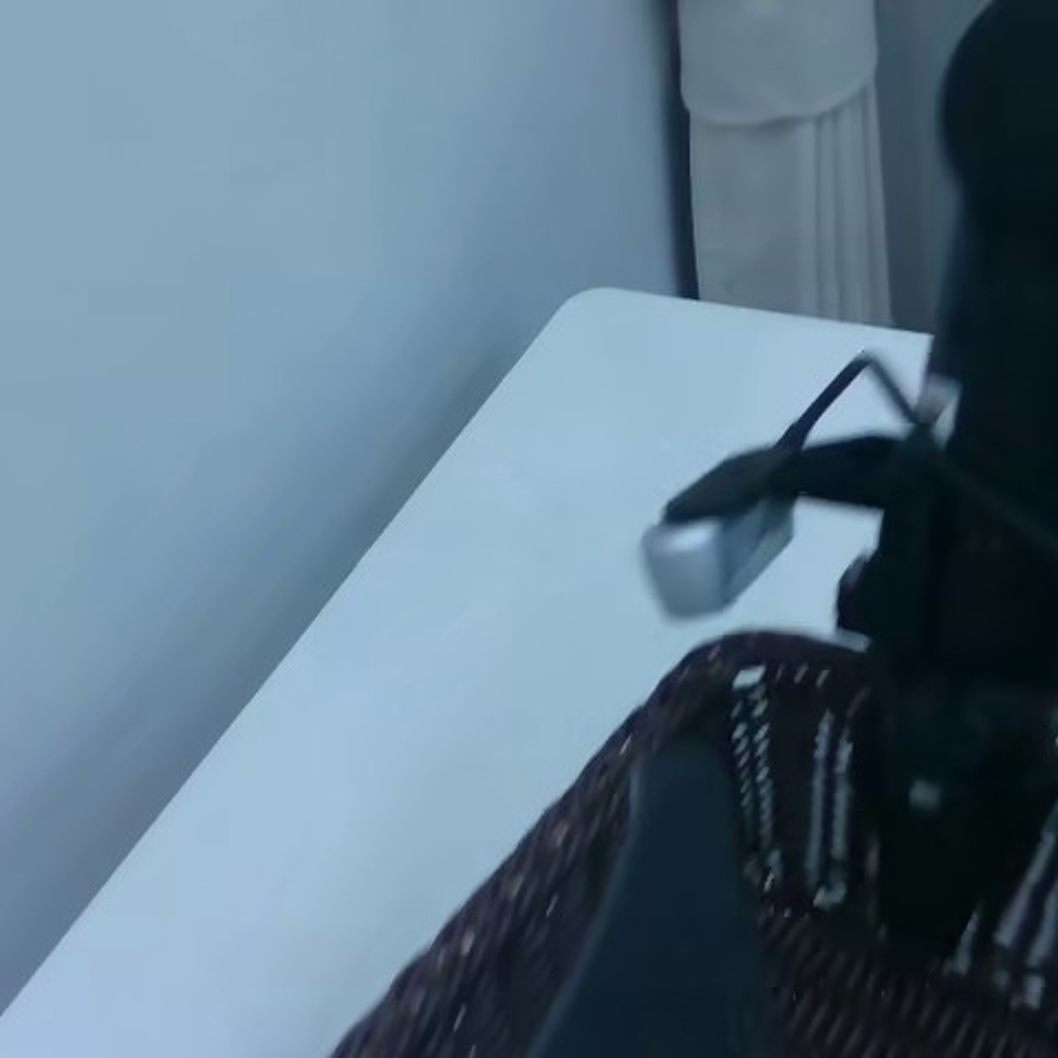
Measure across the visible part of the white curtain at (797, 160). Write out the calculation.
Physical size ≈ 18.9 cm
Edge pixels: (691, 166), (880, 157)
Size in the image = √((880 - 691)² + (166 - 157)²) = 189 px
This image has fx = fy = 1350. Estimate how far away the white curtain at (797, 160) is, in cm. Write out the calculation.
Depth = focal length · physical size / size in the image = 1350 · 18.9 / 189 = 135.0 cm
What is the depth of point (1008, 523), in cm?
37.3
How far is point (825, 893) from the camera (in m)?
0.584
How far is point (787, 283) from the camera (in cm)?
139.8
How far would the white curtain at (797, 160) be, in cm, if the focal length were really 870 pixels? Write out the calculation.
Depth = focal length · physical size / size in the image = 870 · 18.9 / 189 = 87.0 cm
